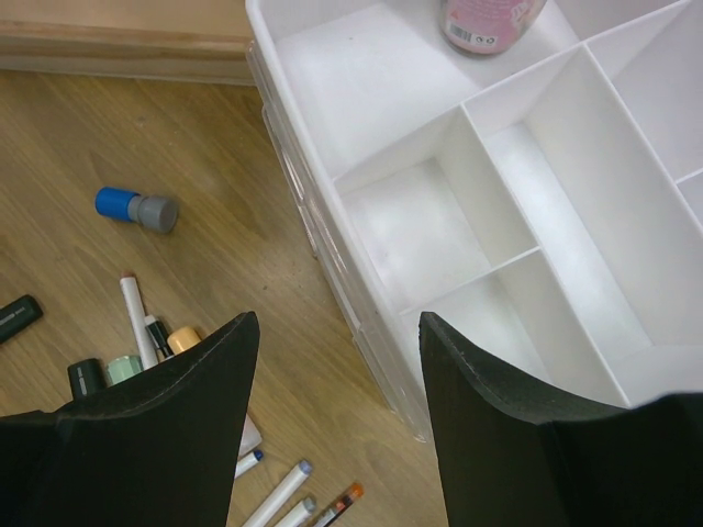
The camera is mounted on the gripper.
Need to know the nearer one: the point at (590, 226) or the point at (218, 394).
The point at (218, 394).
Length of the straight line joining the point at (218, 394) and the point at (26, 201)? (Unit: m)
Approx. 0.416 meters.
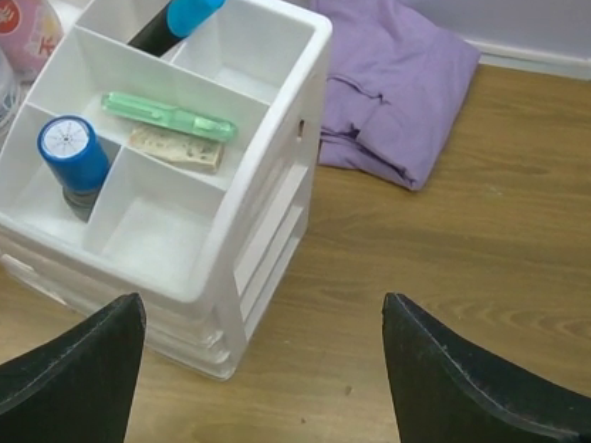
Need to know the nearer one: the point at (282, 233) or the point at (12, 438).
The point at (12, 438).
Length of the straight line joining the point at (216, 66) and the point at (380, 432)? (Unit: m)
Approx. 0.322 meters.
